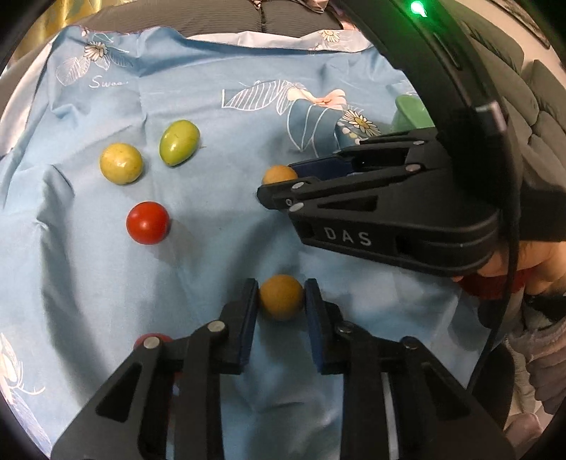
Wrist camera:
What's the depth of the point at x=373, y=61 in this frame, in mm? approximately 480 mm
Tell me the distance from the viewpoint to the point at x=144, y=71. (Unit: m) approximately 0.273 m
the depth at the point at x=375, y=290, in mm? approximately 138 mm
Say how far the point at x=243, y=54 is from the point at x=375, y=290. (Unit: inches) approximately 21.0 in
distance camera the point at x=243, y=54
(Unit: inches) approximately 14.7 in
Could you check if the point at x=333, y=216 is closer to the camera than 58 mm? no
